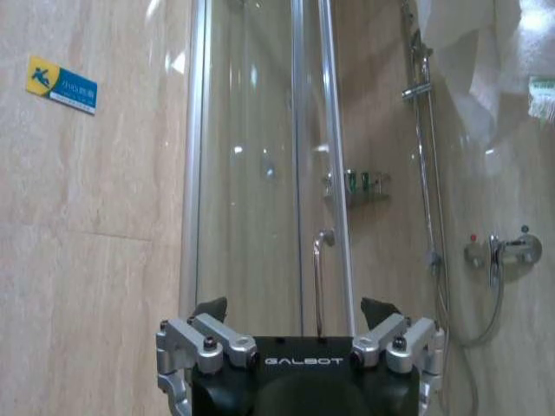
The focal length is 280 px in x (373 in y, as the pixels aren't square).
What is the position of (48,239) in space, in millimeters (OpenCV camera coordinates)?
(-464, 42, 561)

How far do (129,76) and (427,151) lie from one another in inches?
42.11

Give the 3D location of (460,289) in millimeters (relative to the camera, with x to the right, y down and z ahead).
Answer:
(655, 209, 1014)

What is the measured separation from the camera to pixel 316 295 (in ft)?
1.507

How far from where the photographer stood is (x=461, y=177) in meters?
1.048

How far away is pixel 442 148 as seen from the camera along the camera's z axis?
1105 mm

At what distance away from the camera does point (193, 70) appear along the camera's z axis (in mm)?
850

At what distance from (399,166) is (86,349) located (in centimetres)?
117.7

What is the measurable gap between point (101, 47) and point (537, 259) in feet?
4.349

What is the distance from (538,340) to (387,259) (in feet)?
1.665

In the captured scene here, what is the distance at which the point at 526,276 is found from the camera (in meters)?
0.892

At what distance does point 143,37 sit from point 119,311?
1.779ft

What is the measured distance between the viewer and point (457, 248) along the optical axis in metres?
1.038

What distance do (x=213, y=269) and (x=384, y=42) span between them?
1.134 meters

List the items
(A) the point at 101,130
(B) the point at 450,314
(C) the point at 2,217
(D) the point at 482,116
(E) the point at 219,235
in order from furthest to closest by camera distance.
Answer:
(B) the point at 450,314, (E) the point at 219,235, (A) the point at 101,130, (C) the point at 2,217, (D) the point at 482,116

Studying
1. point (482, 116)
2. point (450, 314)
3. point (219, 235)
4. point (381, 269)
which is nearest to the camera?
point (482, 116)

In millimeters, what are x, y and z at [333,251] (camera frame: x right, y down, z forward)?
(88, 49, 468)

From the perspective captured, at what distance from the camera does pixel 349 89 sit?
56.88 inches

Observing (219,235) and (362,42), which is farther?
(362,42)

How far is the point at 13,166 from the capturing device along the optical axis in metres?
0.541

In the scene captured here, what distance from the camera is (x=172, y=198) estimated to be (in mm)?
758

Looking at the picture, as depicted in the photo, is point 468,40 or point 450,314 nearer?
point 468,40

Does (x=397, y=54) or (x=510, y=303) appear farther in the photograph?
(x=397, y=54)
